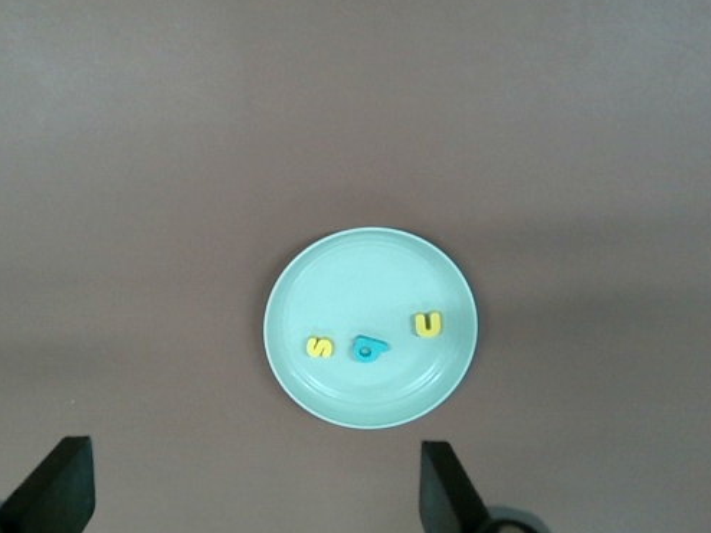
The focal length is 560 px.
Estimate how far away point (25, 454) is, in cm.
58.6
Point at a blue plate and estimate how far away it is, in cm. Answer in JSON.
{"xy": [347, 301], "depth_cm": 53.4}
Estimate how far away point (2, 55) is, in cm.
49.7
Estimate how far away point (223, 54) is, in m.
0.491
